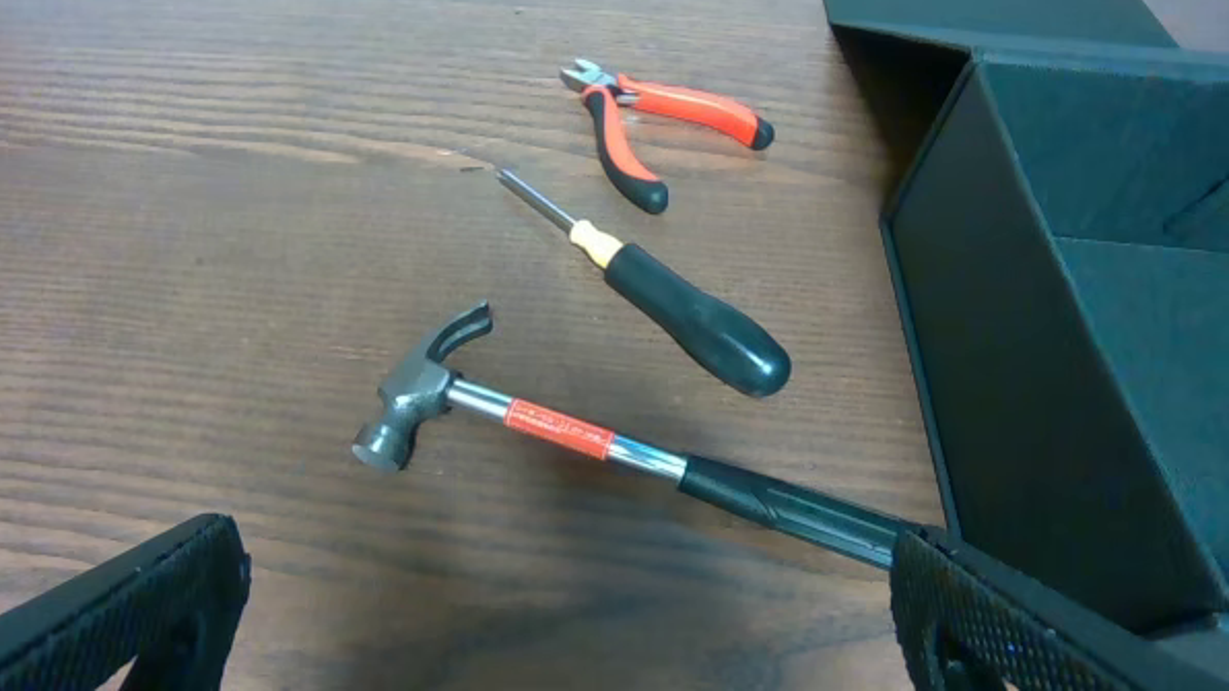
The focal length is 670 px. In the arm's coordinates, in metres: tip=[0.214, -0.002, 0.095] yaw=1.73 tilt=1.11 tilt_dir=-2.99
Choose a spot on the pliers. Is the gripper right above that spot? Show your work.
Pliers: at (613, 91)
Going straight down, the gripper lands at: (557, 684)
Gap right in the picture ≈ 0.020 m
Gap up in the picture ≈ 0.252 m
Picture right, in the arm's axes = (cos(yaw), sin(yaw)) = (cos(1.73), sin(1.73)) = (-0.159, 0.987)
Picture up, in the arm's axes = (-sin(yaw), cos(yaw)) = (-0.987, -0.159)
Move = gap right × picture right + gap up × picture up = 0.020 × (-0.159, 0.987) + 0.252 × (-0.987, -0.159) = (-0.252, -0.020) m
Target = tip + move = (0.214, -0.002) + (-0.252, -0.020) = (-0.038, -0.022) m
Length of the move = √((-0.252)² + (-0.020)²) = 0.253 m
Lined up (within 0.02 m)? 0.253 ≥ 0.02, so no
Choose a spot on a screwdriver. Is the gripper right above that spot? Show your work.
Screwdriver: at (731, 347)
Going straight down, the gripper lands at: (557, 684)
Gap right in the picture ≈ 0.056 m
Gap up in the picture ≈ 0.100 m
Picture right, in the arm's axes = (cos(yaw), sin(yaw)) = (cos(1.73), sin(1.73)) = (-0.159, 0.987)
Picture up, in the arm's axes = (-sin(yaw), cos(yaw)) = (-0.987, -0.159)
Move = gap right × picture right + gap up × picture up = 0.056 × (-0.159, 0.987) + 0.100 × (-0.987, -0.159) = (-0.108, 0.039) m
Target = tip + move = (0.214, -0.002) + (-0.108, 0.039) = (0.106, 0.037) m
Length of the move = √((-0.108)² + 0.039²) = 0.115 m
Lined up (within 0.02 m)? 0.115 ≥ 0.02, so no
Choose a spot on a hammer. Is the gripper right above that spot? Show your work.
Hammer: at (425, 388)
Going straight down, the gripper lands at: (557, 684)
Gap right in the picture ≈ -0.045 m
Gap up in the picture ≈ 0.082 m
Picture right, in the arm's axes = (cos(yaw), sin(yaw)) = (cos(1.73), sin(1.73)) = (-0.159, 0.987)
Picture up, in the arm's axes = (-sin(yaw), cos(yaw)) = (-0.987, -0.159)
Move = gap right × picture right + gap up × picture up = -0.045 × (-0.159, 0.987) + 0.082 × (-0.987, -0.159) = (-0.074, -0.057) m
Target = tip + move = (0.214, -0.002) + (-0.074, -0.057) = (0.140, -0.059) m
Length of the move = √((-0.074)² + (-0.057)²) = 0.093 m
Lined up (within 0.02 m)? 0.093 ≥ 0.02, so no
